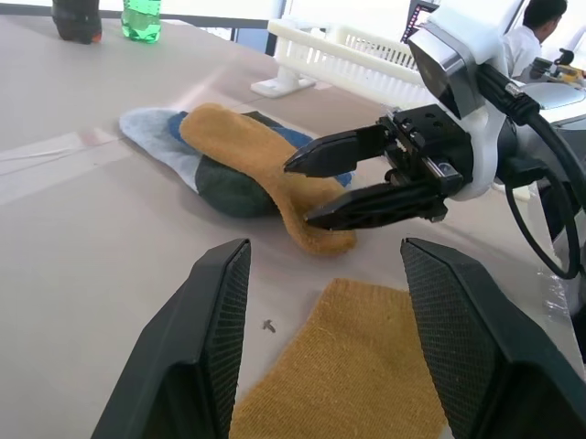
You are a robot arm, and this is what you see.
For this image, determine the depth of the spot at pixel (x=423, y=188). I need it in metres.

About 0.210 m.

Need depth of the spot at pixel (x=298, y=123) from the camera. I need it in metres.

About 0.469 m.

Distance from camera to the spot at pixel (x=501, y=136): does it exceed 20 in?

No.

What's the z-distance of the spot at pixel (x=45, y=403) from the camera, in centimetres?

About 13.8 cm.

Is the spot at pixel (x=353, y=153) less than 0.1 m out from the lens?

No.

